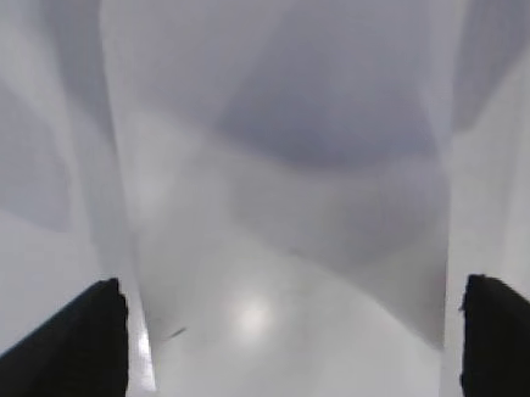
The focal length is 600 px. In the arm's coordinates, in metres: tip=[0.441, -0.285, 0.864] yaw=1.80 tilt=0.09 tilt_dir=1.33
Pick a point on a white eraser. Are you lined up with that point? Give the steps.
White eraser: at (279, 214)
Where the gripper would land: (291, 299)
Offset right in the image ≈ -0.003 m
Offset up in the image ≈ 0.019 m
Image right, in the arm's axes = (cos(yaw), sin(yaw)) = (cos(1.80), sin(1.80)) = (-0.227, 0.974)
Image up, in the arm's axes = (-sin(yaw), cos(yaw)) = (-0.974, -0.227)
Move = offset right * image right + offset up * image up = -0.003 * (-0.227, 0.974) + 0.019 * (-0.974, -0.227) = (-0.018, -0.007) m
Goal = tip + move = (0.441, -0.285) + (-0.018, -0.007) = (0.423, -0.292) m
Length of the move = sqrt((-0.018)^2 + (-0.007)^2) = 0.019 m
Lined up (within 0.02 m)? 0.019 < 0.02, so yes
